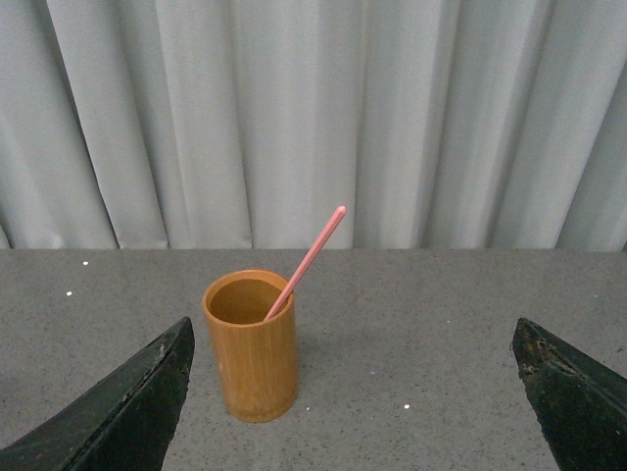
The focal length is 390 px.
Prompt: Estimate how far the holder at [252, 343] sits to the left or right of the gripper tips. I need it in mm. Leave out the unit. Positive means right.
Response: -60

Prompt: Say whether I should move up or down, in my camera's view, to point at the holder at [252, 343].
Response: down

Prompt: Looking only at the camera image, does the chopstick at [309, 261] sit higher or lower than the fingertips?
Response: Higher.

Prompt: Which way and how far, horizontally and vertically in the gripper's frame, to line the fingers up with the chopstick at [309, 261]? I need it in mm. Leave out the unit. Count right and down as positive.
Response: -13, 112

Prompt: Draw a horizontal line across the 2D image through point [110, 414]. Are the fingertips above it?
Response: Yep.

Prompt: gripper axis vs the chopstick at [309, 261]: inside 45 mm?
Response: Nope.

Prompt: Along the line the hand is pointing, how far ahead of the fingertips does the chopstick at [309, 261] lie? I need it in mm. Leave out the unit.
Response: 203

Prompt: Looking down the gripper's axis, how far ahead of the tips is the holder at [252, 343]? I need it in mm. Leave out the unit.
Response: 163

